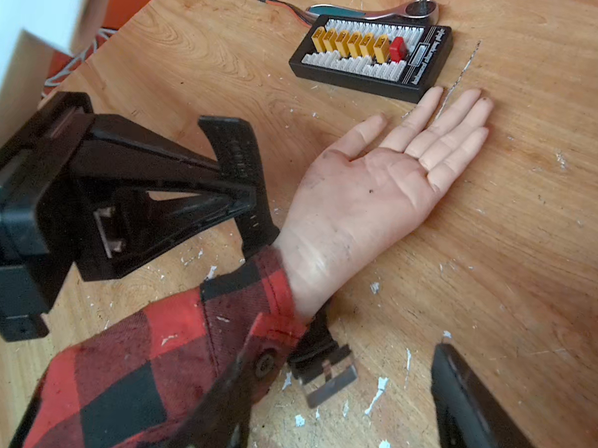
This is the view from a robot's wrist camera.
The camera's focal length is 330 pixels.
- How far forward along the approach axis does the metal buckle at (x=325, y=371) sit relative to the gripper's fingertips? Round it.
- approx. 7 centimetres
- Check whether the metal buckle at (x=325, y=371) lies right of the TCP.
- no
